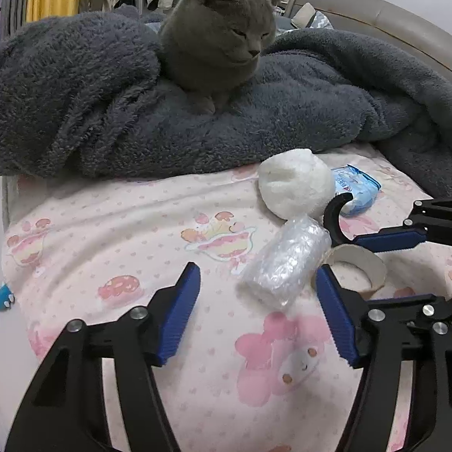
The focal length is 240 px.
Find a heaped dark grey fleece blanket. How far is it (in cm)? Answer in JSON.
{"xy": [76, 93], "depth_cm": 12.1}
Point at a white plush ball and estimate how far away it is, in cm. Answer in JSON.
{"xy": [296, 182], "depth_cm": 18.5}
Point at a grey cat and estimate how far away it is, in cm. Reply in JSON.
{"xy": [215, 35], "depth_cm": 16.9}
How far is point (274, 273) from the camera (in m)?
0.132
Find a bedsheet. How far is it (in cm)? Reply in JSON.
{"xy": [258, 378], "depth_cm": 10.6}
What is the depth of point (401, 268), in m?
0.185
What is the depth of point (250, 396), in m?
0.098
